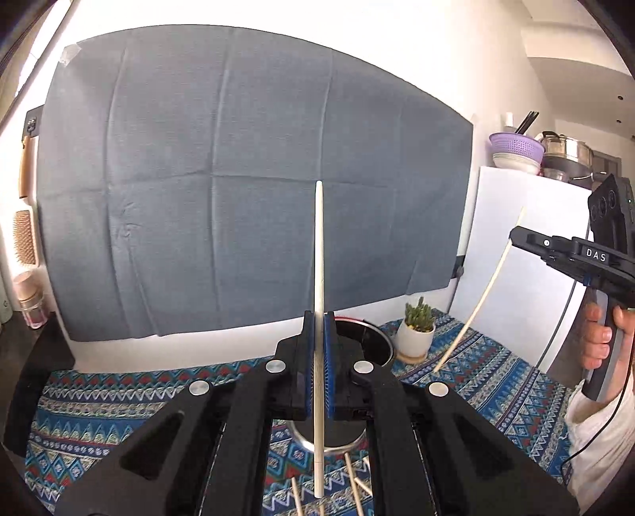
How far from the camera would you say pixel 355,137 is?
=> 18.4 in
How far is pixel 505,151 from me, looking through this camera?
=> 23.4 in
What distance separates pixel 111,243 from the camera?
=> 12.5 in
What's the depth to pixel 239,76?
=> 12.7 in
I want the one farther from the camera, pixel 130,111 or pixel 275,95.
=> pixel 275,95
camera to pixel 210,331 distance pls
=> 18.2 in
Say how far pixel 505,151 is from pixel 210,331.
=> 40.5 in
